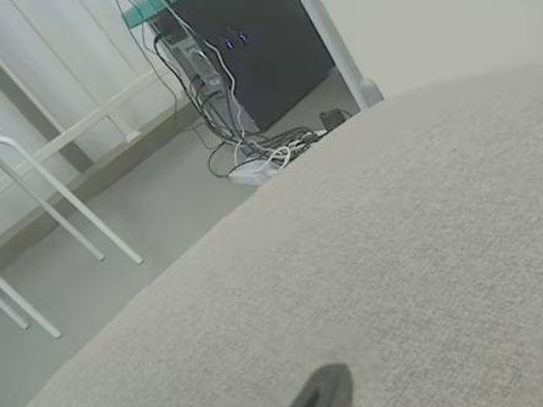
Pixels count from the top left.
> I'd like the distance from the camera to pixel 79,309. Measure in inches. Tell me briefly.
From the lens, pixel 79,309 is about 96.9 in away.
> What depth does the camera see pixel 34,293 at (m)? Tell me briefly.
In camera coordinates, pixel 34,293 has a depth of 3.011 m.
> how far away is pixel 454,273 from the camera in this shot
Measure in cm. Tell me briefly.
Pixel 454,273 is at a depth of 23.6 cm.
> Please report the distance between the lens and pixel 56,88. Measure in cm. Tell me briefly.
Pixel 56,88 has a depth from the camera of 373.0 cm.
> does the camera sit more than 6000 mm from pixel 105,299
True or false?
False.
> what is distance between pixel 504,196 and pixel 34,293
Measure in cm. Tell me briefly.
Straight-line distance, pixel 504,196 to pixel 34,293: 299.2 cm.
